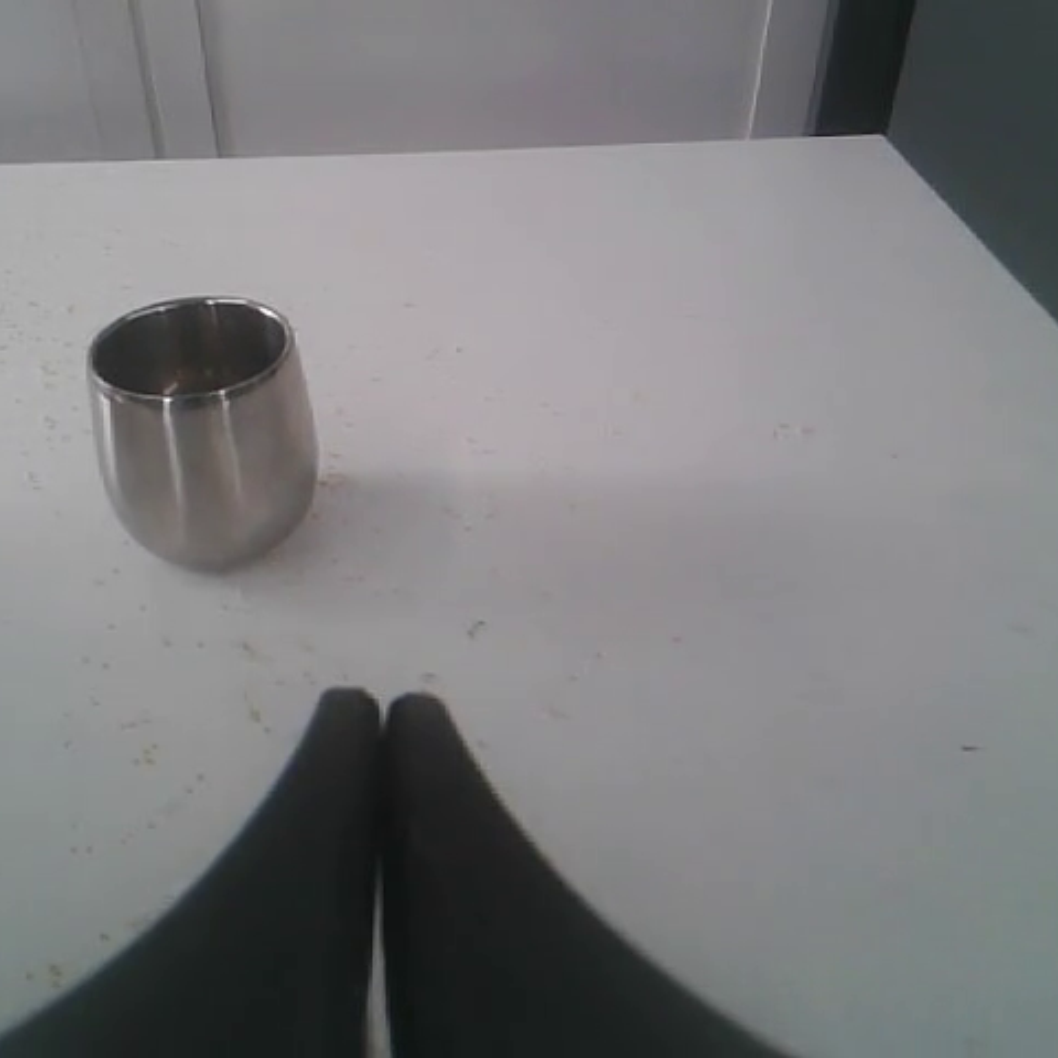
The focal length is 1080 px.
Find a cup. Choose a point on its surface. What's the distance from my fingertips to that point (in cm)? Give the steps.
Where the fingertips would meet: pixel (378, 769), depth: about 12.0 cm
Cup: pixel (203, 441), depth: about 35.3 cm
Forward = object depth - fingertip depth = 35.3 - 12.0 = 23.3 cm
Right of the fingertips: about -5.8 cm
Down from the fingertips: about -4.5 cm
Total distance = sqrt(forward^2 + right^2 + down^2) = sqrt(23.3^2 + (-5.8)^2 + (-4.5)^2) = 24.4 cm
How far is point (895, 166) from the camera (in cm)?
63.8
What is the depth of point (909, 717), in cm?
32.1
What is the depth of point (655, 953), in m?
0.268
